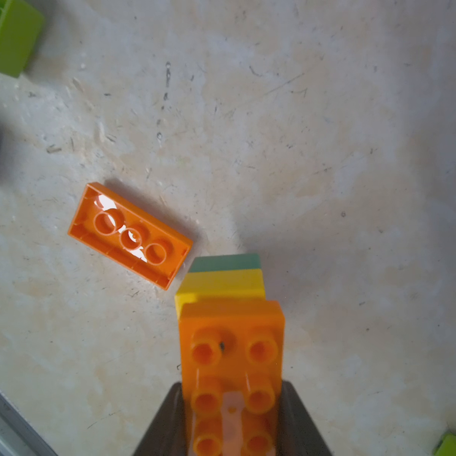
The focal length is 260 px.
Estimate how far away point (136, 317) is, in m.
0.177
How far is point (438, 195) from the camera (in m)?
0.151
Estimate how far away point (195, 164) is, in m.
0.146
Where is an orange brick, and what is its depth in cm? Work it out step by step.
Pixel: (110, 224)
Edge pixels: (114, 260), (142, 210)
Size in the image = sqrt((142 - 114)^2 + (260 - 210)^2) = 57 px
Actual size ≈ 3.4 cm
Distance = focal length * actual size / size in the image = 260 * 3.4 / 57 = 15.5 cm
